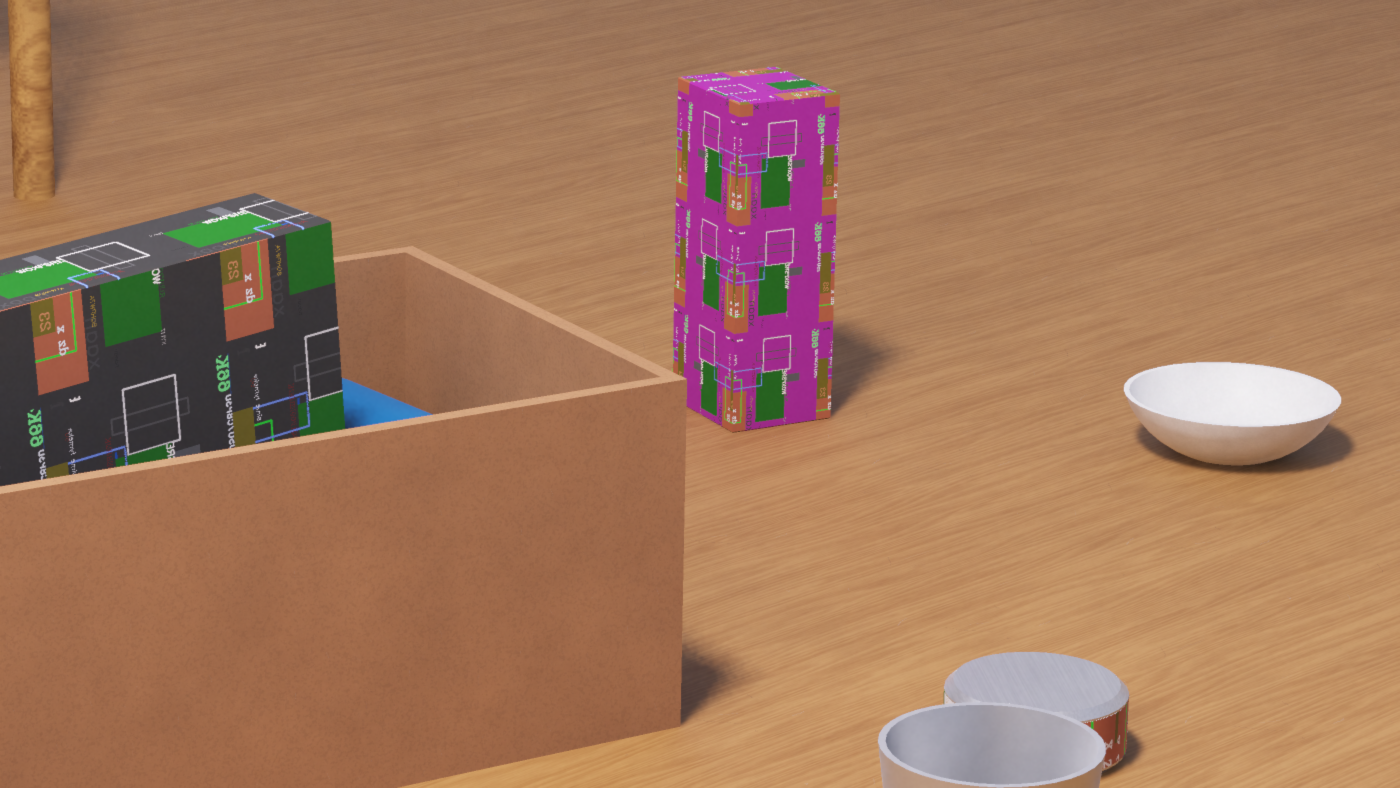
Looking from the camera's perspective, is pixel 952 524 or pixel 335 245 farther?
pixel 335 245

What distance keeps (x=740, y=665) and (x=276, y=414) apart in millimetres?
267

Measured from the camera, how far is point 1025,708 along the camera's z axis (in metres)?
1.761

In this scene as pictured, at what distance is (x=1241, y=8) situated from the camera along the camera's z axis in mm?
3577

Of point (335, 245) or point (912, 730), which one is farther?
point (335, 245)

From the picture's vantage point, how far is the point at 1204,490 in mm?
2369

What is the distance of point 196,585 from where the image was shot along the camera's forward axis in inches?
73.16

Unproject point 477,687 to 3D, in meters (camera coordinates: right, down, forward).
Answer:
(-0.101, 0.133, 1.952)

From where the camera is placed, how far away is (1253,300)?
2734 millimetres

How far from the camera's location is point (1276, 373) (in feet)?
8.119

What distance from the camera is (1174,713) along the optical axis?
204.8 cm

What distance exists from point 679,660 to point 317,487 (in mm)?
221

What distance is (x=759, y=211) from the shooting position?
2419 millimetres

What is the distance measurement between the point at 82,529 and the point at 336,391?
0.741 feet

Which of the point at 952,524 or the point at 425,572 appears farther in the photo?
the point at 952,524

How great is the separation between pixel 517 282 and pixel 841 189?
32.9 cm

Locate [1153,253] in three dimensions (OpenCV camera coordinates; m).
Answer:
(0.298, -0.092, 2.837)

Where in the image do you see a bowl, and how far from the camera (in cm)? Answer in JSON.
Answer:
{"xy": [1231, 410], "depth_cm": 247.5}
